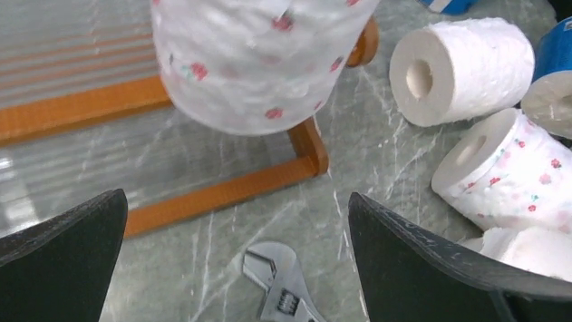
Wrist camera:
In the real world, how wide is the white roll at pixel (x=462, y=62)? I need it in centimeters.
10.0 cm

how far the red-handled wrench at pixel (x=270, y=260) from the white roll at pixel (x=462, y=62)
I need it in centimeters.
26.4 cm

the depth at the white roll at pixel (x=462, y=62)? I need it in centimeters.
37.5 cm

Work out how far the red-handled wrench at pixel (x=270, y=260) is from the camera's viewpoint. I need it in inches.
13.8 in

